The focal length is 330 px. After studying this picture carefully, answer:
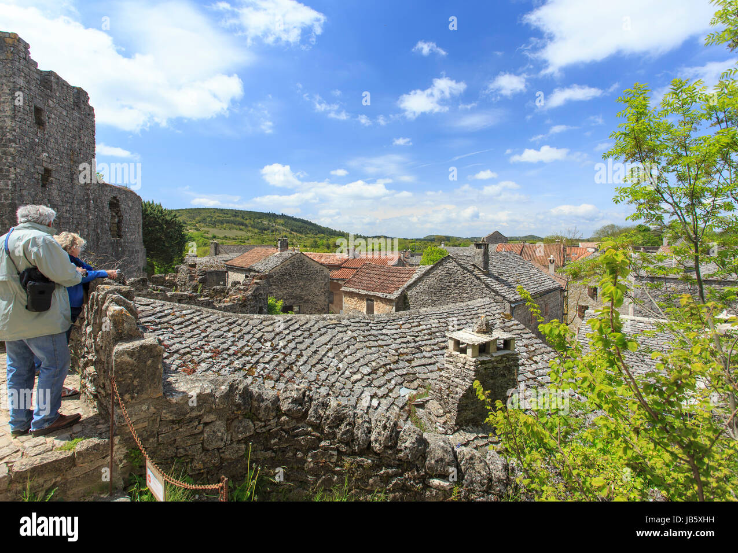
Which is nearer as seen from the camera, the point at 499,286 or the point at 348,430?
the point at 348,430

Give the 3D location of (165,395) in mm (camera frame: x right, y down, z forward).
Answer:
(-1902, 1114, 3109)

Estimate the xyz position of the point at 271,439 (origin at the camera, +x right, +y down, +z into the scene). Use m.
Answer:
(-1.00, 1.68, 3.45)

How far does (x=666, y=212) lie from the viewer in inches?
286

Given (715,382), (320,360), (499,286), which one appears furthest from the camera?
(499,286)

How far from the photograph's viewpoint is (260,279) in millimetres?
12755

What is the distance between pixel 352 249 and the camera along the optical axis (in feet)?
132

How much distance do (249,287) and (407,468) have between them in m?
10.2

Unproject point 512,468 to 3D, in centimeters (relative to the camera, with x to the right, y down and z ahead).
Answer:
(166, 223, 388)

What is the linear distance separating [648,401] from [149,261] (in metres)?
36.8

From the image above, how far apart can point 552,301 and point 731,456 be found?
52.7 feet

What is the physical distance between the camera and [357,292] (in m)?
19.2

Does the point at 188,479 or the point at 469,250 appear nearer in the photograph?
the point at 188,479

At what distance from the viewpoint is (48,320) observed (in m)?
3.15

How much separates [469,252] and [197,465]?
17.6 meters

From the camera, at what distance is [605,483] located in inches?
116

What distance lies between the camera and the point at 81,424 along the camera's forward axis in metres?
3.18

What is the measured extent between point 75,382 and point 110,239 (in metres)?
15.5

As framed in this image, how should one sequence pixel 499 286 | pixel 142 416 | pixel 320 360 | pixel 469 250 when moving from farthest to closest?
pixel 469 250
pixel 499 286
pixel 320 360
pixel 142 416

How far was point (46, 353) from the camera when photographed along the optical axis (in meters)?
3.19

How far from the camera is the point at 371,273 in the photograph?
20001mm

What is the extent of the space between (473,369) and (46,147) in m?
14.7

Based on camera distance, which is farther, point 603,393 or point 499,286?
point 499,286
